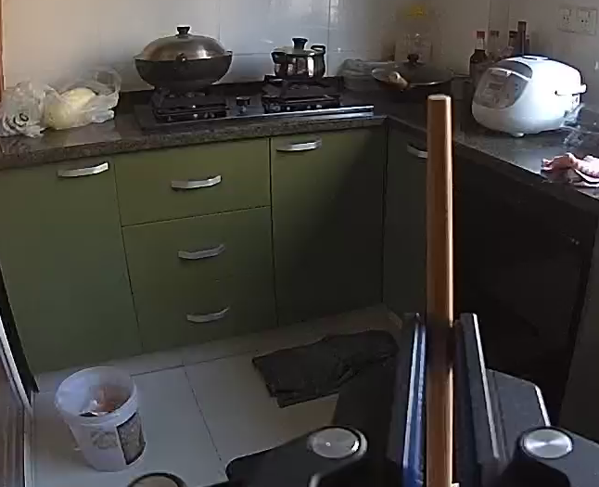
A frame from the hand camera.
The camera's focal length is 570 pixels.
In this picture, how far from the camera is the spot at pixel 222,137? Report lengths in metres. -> around 1.630 metres
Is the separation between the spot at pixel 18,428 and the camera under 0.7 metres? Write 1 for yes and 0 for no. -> 0
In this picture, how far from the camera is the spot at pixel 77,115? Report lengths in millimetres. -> around 1650 millimetres
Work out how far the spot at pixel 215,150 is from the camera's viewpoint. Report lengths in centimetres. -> around 163.9 centimetres
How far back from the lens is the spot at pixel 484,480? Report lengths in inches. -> around 2.9 inches
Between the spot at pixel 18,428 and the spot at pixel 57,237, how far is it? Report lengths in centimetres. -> around 55.9 centimetres
